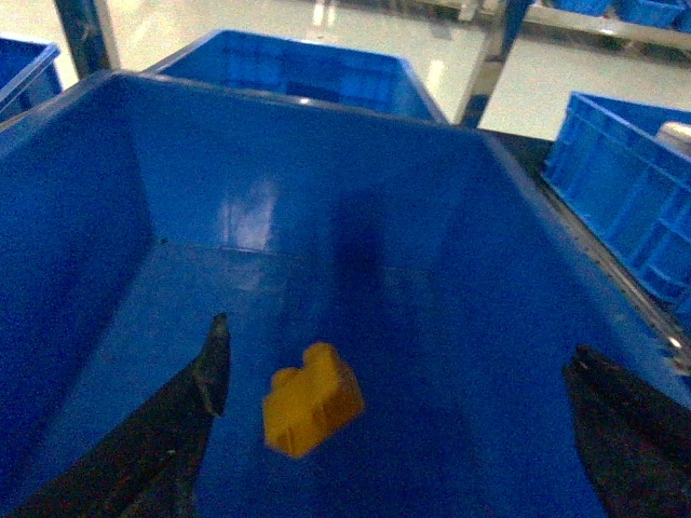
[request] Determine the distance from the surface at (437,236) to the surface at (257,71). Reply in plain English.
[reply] Somewhere around 52.5 cm.
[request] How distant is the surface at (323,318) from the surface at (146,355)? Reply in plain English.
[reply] That's roughly 15.6 cm.
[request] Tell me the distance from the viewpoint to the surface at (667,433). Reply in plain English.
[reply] The camera is 7.2 cm from the surface at (667,433).
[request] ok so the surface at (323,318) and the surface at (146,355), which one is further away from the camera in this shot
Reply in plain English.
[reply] My answer is the surface at (323,318).
